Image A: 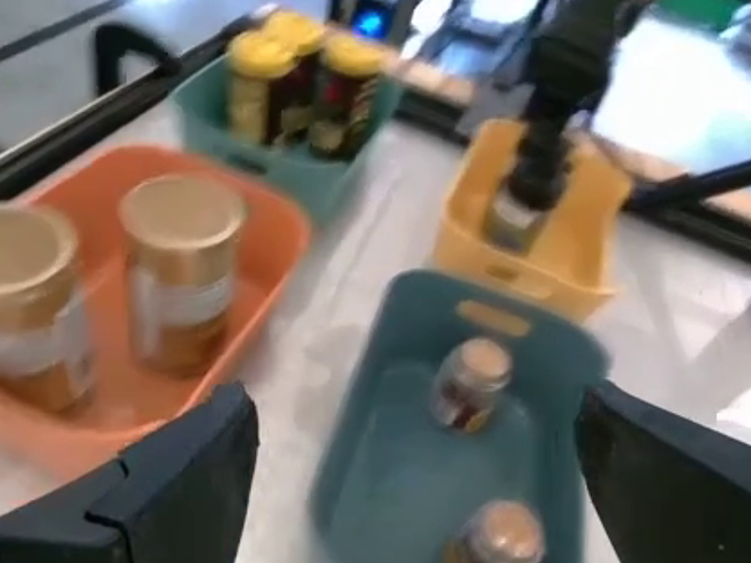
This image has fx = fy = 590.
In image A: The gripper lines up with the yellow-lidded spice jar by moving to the left.
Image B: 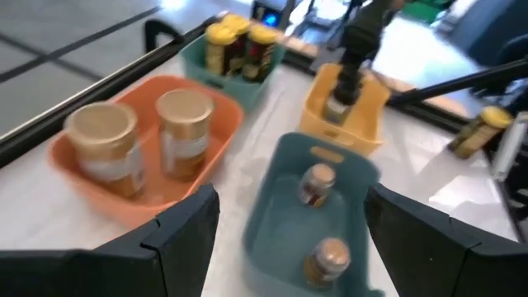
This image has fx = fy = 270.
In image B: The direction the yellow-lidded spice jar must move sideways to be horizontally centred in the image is right.
